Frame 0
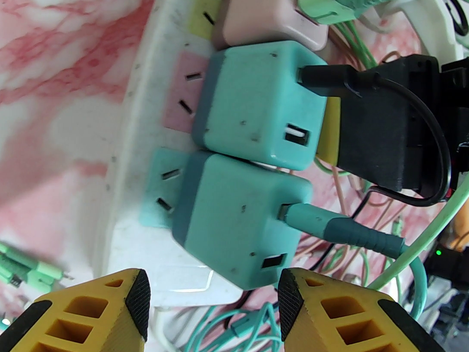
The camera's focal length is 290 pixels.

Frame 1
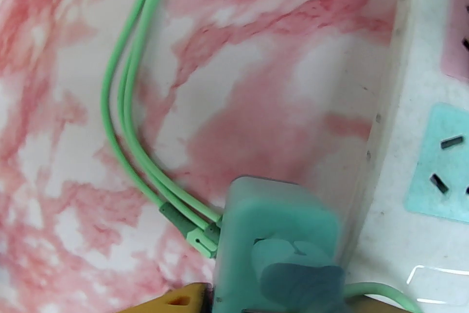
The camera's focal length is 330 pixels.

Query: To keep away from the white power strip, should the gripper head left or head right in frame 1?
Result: left
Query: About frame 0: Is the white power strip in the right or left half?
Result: left
